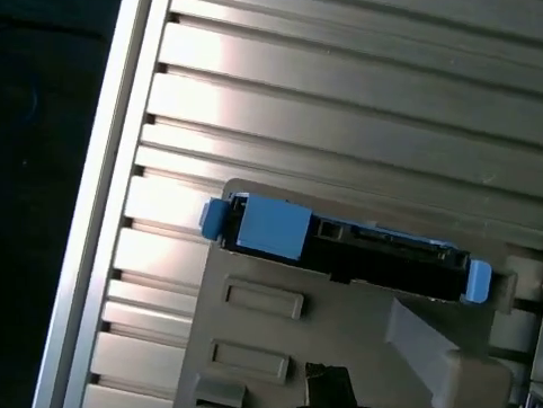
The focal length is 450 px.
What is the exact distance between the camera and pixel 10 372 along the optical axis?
120.8 centimetres

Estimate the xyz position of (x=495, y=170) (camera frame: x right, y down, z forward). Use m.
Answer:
(0.170, -0.025, 0.328)

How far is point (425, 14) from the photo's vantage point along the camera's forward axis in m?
0.333

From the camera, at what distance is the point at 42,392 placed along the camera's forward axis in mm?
340

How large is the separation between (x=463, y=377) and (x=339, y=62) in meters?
0.238

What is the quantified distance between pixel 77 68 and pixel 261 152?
1.054 m

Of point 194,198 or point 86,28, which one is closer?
point 194,198

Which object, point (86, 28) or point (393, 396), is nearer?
point (393, 396)

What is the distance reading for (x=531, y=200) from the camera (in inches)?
12.88

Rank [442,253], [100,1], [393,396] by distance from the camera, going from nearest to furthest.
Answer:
[442,253] < [393,396] < [100,1]

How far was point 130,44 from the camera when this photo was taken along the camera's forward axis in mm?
342

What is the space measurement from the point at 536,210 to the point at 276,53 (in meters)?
0.232

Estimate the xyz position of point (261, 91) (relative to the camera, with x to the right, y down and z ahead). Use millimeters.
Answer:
(-7, -85, 340)

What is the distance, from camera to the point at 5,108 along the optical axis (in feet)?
3.982

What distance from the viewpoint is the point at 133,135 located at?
13.45 inches

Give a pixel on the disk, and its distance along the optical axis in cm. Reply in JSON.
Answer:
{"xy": [346, 250], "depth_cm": 17.9}

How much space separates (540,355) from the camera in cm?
31.4

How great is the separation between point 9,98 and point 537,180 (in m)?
1.286
